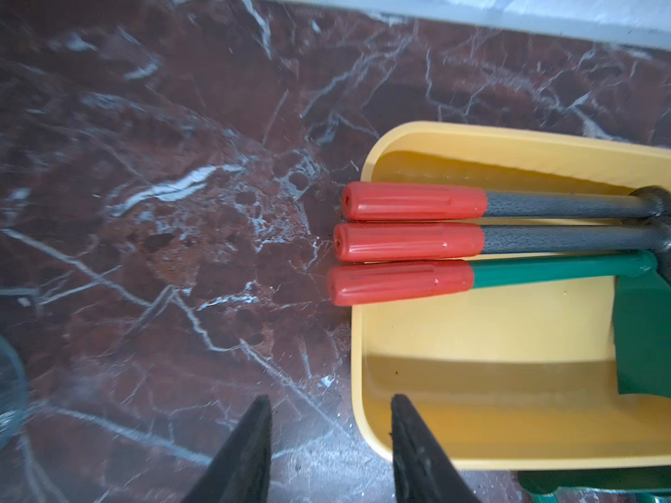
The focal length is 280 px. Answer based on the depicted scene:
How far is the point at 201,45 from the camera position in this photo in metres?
0.276

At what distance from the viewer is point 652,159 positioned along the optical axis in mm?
255

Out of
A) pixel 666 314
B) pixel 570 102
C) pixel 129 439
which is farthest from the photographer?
pixel 570 102

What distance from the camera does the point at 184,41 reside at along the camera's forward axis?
27.4cm

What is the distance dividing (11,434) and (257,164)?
12.02 inches

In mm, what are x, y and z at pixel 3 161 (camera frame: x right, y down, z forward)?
(-298, -76, 249)

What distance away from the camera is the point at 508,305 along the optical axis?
0.979 feet

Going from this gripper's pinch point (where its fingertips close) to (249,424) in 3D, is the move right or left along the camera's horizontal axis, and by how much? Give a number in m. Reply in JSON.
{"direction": "left", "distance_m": 0.023}

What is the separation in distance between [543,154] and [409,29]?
0.185m

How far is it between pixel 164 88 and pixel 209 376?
10.27 inches

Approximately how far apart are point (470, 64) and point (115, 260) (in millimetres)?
407

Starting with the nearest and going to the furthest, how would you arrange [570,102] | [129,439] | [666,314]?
[129,439] < [666,314] < [570,102]

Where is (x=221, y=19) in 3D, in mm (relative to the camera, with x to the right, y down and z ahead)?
(-114, -218, 280)

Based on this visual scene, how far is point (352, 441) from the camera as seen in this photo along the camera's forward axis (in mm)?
275

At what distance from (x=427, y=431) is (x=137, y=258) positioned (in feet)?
0.917

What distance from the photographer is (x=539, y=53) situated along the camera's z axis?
12.73 inches

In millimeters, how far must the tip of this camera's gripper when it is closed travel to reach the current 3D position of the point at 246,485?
33

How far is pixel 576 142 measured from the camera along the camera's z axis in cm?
23.8

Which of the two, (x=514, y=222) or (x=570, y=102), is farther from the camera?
(x=570, y=102)

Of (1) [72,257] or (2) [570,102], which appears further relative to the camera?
(2) [570,102]

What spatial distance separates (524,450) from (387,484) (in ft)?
0.424

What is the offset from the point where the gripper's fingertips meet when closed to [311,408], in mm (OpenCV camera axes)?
(-22, 91, 176)

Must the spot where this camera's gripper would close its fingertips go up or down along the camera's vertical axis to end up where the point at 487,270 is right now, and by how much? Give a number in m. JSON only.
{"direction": "up", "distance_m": 0.036}

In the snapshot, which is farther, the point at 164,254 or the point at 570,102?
the point at 570,102

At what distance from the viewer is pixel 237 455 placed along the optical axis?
0.069 m

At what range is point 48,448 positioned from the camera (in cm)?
24.3

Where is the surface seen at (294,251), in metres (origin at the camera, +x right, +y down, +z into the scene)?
(-0.040, 0.000, 0.277)
